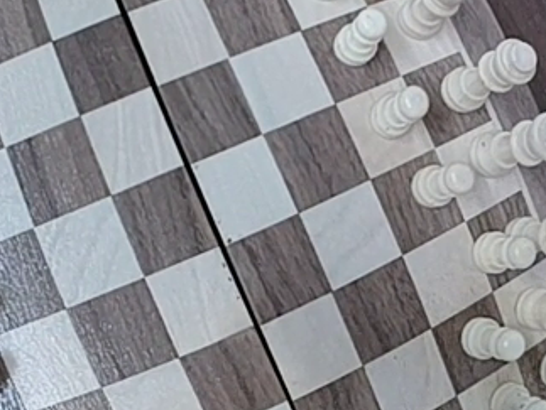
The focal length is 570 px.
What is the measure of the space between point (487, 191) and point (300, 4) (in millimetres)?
104

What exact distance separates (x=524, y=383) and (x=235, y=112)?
0.525 ft

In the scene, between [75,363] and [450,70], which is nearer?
[75,363]

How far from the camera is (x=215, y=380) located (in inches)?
7.68

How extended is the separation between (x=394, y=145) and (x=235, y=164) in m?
0.06

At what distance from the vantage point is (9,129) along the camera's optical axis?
0.19 meters

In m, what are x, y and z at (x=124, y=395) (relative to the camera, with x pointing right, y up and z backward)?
(-0.051, -0.068, -0.190)

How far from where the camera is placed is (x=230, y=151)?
20.0cm

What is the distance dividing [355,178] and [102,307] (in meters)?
0.10

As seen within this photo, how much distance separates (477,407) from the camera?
8.31 inches

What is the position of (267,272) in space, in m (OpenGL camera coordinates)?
(-0.002, -0.024, -0.200)

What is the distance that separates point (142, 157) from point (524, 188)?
151 millimetres

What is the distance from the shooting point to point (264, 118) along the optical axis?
20.3 cm

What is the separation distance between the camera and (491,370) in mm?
213

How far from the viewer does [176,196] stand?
197 mm

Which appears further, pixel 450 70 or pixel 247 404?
pixel 450 70

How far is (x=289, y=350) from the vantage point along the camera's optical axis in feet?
0.66

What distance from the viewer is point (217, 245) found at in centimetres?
19.8

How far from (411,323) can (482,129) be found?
3.18 inches

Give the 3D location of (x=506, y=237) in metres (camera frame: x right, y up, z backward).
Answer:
(0.087, -0.013, -0.204)
